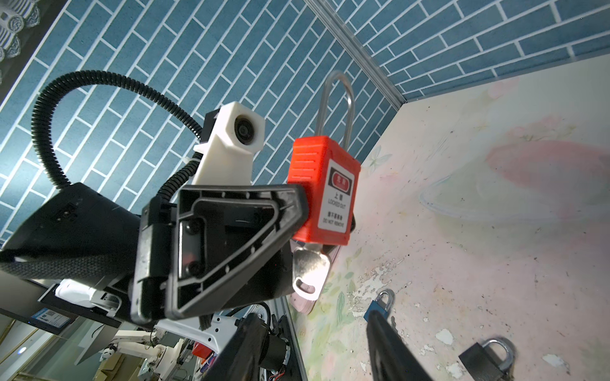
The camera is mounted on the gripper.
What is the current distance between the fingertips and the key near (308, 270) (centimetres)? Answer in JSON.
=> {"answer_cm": 3.7}
